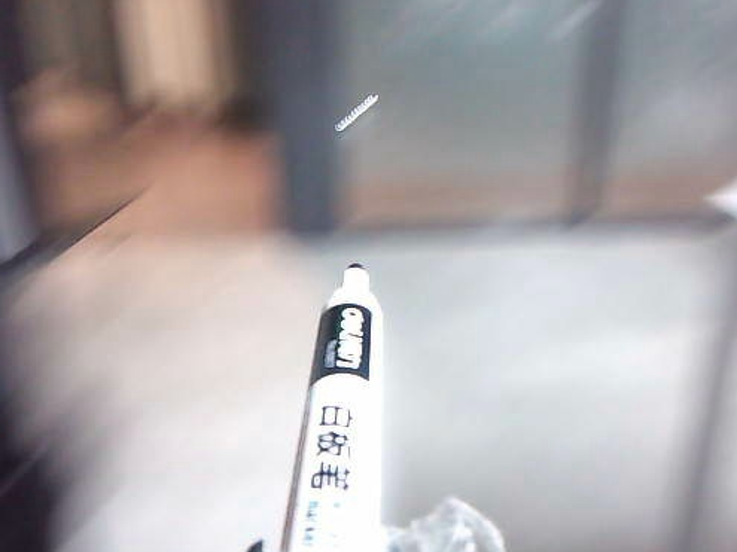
Weighing the spot at (419, 139) against the marker pen near (334, 430) for camera distance, the nearer is the marker pen near (334, 430).
Weighing the spot at (186, 322) against the spot at (311, 191) for camera distance, the nearer is the spot at (186, 322).
A string stretched from the marker pen near (334, 430) to the spot at (560, 201) would measure 2.84 m.
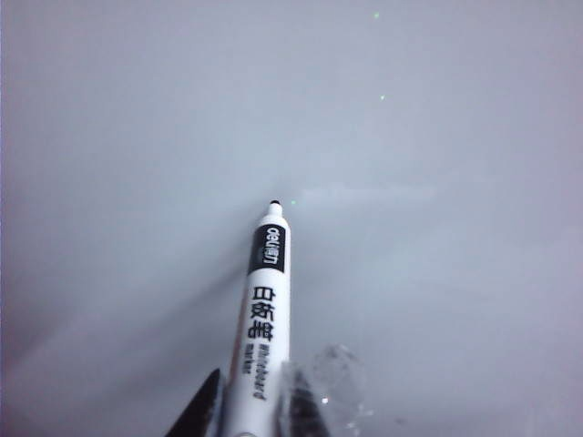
Weighing the spot at (234, 381) against the spot at (381, 45) for camera distance, the nearer is the spot at (234, 381).
Weighing the spot at (218, 407) against the spot at (345, 30) for camera distance, the nearer is the spot at (218, 407).
A string stretched from the spot at (218, 407) to the spot at (381, 45) would measure 0.14 m.
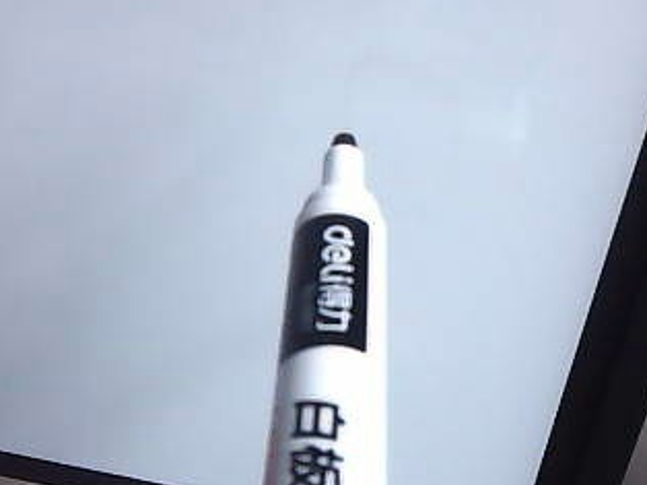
Weighing the spot at (406, 100) against the marker pen near (316, 415) for camera distance, the nearer is the marker pen near (316, 415).
Weighing the spot at (3, 459) against the spot at (565, 102) for camera distance, the nearer is the spot at (565, 102).
A string stretched from the marker pen near (316, 415) to the spot at (316, 106) would measure 0.31 m.
